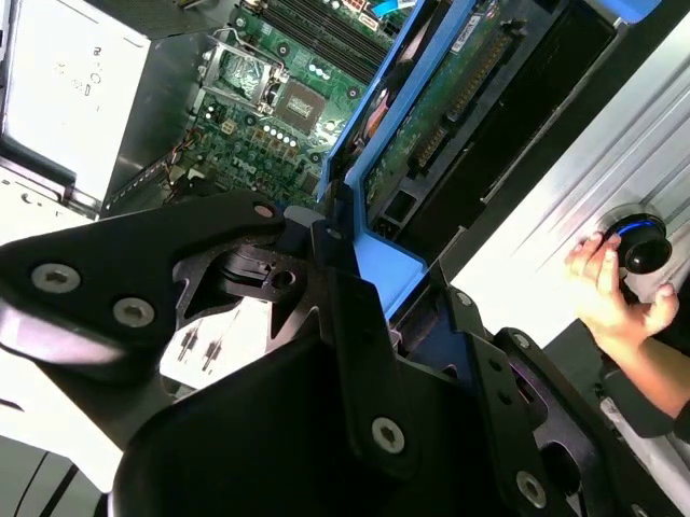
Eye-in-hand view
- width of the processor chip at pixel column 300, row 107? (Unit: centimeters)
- 4.0 centimeters.
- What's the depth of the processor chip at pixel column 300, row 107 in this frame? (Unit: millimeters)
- 415 millimeters.
